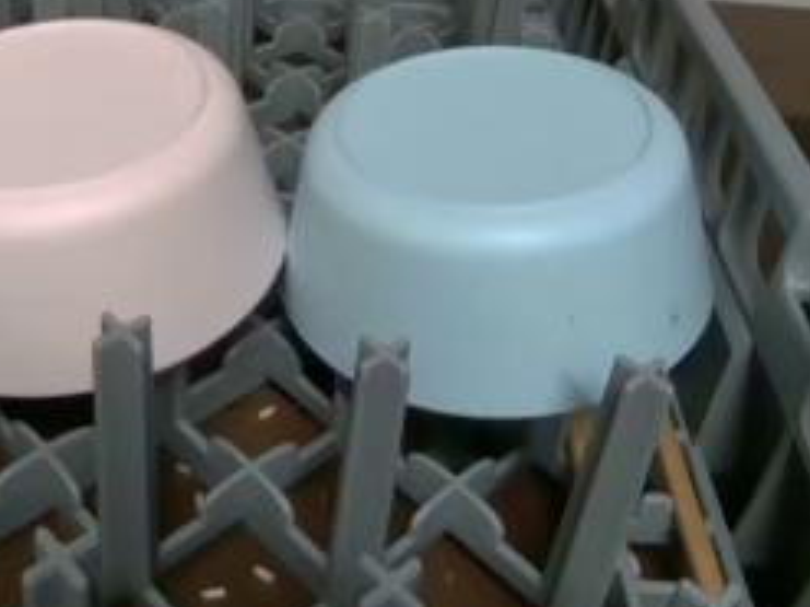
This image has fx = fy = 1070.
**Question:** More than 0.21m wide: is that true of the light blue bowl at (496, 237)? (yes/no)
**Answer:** No.

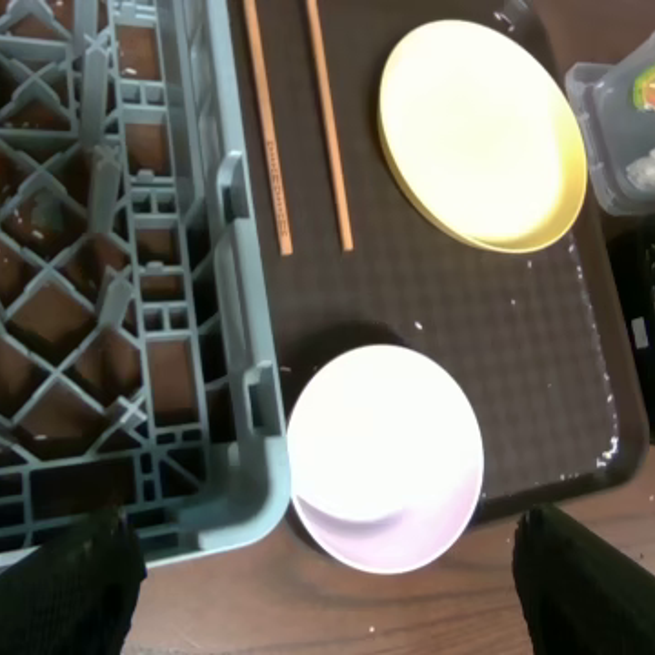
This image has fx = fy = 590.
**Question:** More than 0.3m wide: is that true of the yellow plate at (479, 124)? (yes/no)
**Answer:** No.

